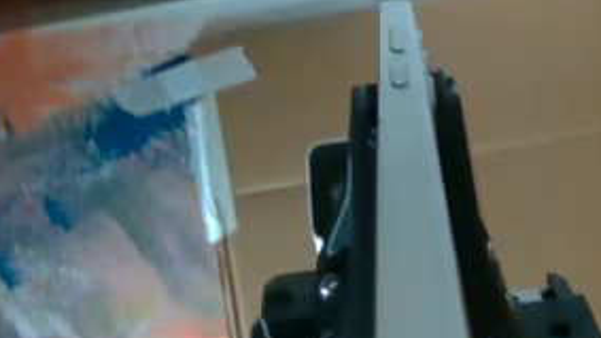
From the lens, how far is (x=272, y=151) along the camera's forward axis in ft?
3.022

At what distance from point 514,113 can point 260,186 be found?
0.343m

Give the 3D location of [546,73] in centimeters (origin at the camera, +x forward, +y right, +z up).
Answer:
(84.3, 31.5, 12.2)

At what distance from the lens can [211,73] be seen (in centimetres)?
94.5

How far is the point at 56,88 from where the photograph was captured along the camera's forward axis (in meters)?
0.990

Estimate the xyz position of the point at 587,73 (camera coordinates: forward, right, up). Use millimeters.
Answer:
(830, 365, 122)

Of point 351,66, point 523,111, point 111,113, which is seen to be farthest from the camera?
point 111,113

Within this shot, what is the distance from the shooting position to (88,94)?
98.0 cm

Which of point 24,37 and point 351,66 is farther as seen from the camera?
point 24,37

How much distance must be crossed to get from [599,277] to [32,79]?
2.600ft

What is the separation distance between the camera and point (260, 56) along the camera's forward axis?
933 millimetres

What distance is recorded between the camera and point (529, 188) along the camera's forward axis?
33.09 inches

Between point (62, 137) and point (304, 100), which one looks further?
point (62, 137)

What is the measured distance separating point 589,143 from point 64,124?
2.270 ft

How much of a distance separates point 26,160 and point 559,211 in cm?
70.6

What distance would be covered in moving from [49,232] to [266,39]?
0.383 metres

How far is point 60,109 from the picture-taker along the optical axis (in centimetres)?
98.7

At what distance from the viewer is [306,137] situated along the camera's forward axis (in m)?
0.910

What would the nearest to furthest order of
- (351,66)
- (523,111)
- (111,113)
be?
(523,111) → (351,66) → (111,113)

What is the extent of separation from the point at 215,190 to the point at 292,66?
19.0 centimetres

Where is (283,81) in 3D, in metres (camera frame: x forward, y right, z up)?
(0.924, -0.019, 0.115)

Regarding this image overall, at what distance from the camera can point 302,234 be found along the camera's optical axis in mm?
904
